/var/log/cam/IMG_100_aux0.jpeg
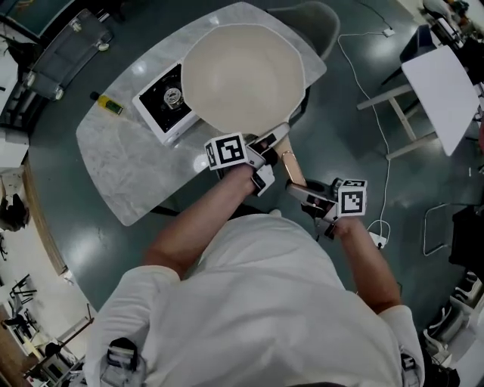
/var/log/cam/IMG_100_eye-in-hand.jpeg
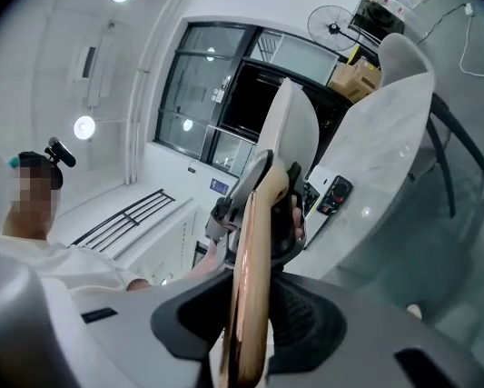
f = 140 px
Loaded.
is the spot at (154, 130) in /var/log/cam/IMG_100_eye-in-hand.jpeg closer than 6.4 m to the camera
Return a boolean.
True
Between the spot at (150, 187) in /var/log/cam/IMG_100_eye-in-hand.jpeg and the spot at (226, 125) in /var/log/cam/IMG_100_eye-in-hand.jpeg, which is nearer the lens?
The spot at (226, 125) in /var/log/cam/IMG_100_eye-in-hand.jpeg.
